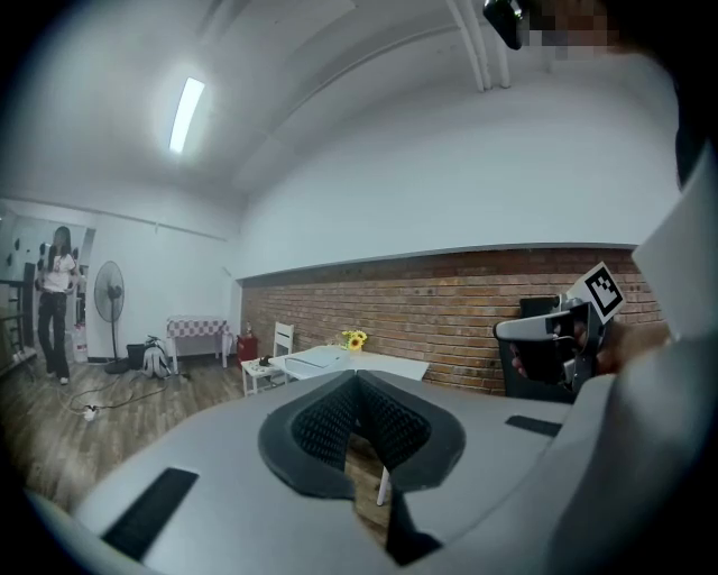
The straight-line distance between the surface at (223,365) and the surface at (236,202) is 9 ft.
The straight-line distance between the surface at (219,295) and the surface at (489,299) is 12 ft.
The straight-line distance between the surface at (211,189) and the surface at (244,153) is 3 ft.
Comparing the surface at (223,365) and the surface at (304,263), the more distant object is the surface at (223,365).
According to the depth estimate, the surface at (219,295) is 8 ft from the camera.
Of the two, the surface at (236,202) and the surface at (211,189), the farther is the surface at (236,202).
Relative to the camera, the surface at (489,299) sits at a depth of 3 ft.
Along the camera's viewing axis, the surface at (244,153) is 6 ft out.
